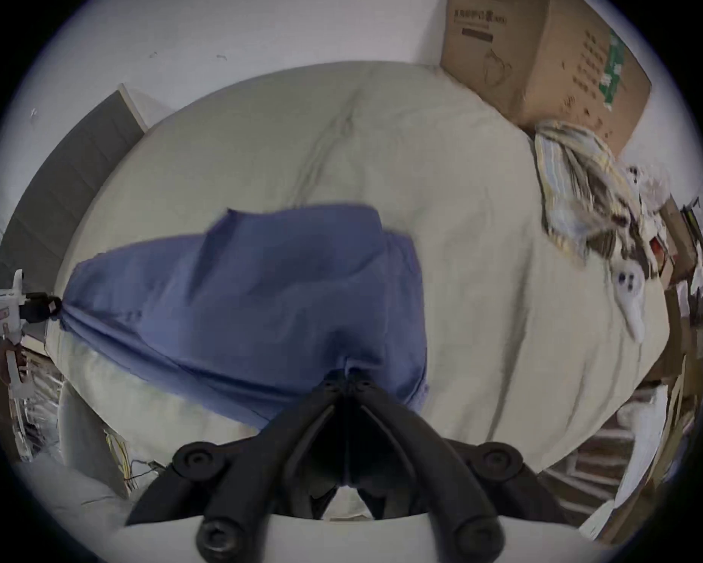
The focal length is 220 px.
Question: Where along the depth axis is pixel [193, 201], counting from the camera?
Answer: The depth is 23.0 cm.

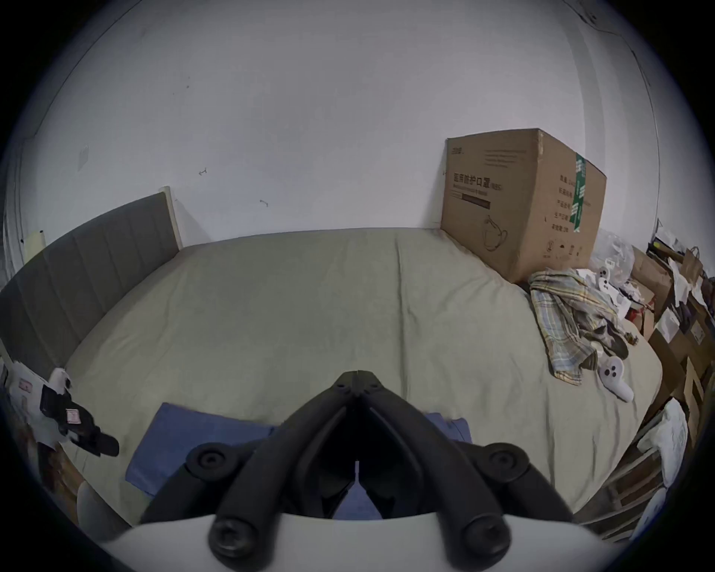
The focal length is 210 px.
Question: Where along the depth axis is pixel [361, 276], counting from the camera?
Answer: The depth is 59.1 cm.

